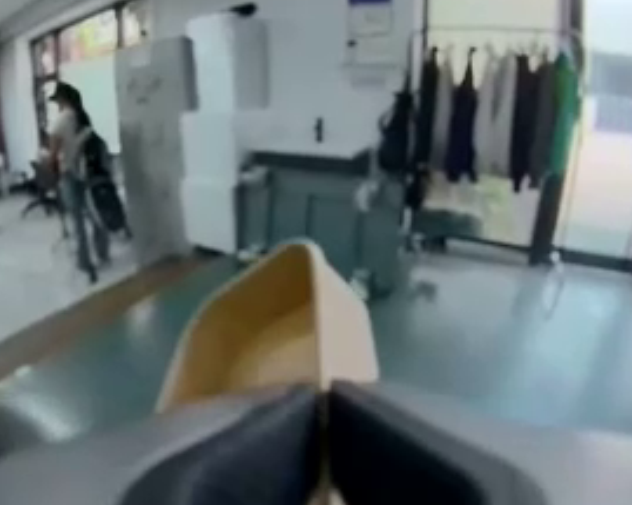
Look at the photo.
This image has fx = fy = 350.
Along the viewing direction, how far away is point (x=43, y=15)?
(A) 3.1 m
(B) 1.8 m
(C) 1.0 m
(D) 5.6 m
A

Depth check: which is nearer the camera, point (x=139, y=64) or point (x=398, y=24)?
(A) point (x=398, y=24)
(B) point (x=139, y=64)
A

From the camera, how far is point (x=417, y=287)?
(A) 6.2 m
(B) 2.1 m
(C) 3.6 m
B

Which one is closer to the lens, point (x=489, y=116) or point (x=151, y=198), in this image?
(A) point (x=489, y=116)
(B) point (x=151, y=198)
A

